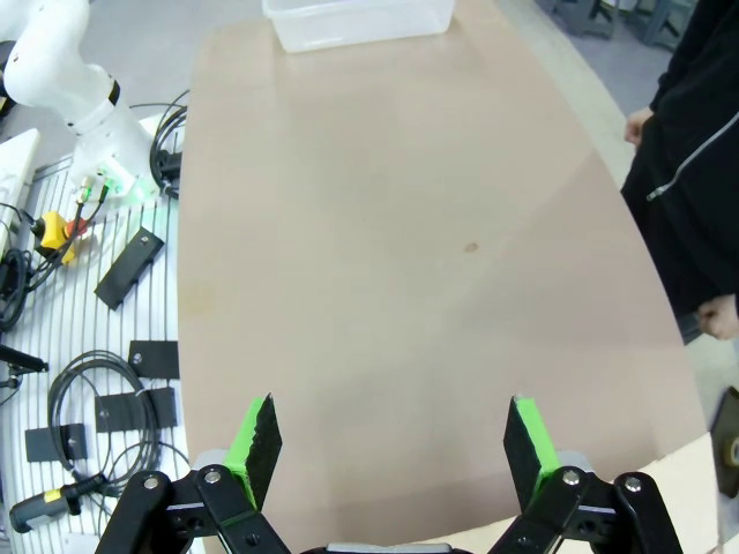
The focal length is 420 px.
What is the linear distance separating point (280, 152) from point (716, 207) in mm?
601

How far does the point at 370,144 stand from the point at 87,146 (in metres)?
0.512

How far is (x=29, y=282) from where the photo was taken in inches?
24.08

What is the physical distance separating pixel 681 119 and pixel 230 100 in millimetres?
689

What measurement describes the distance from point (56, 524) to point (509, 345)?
0.766 meters

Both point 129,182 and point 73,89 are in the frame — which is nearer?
point 73,89

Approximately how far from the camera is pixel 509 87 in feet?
1.905

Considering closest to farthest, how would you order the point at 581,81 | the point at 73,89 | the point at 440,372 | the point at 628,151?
the point at 440,372, the point at 73,89, the point at 628,151, the point at 581,81

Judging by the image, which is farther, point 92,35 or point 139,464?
point 92,35

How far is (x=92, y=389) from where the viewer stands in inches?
22.54

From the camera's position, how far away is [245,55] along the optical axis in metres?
0.644

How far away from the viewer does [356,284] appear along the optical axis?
18.35 inches

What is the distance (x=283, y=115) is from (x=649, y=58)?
253.6 centimetres

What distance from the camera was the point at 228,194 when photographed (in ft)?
1.719

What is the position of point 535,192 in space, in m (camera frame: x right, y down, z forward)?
(0.213, -0.124, 0.503)

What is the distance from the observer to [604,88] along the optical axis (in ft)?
5.715

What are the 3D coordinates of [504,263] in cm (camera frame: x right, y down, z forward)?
(15.5, -2.8, 46.7)

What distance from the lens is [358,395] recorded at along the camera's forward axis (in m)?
0.419

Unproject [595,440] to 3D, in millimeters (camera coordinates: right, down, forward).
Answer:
(242, 164, 384)

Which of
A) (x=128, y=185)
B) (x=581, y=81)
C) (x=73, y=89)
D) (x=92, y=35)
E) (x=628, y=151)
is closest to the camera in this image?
(x=73, y=89)

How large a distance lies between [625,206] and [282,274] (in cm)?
45.9

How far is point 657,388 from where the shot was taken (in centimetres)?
39.8

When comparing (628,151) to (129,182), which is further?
(628,151)
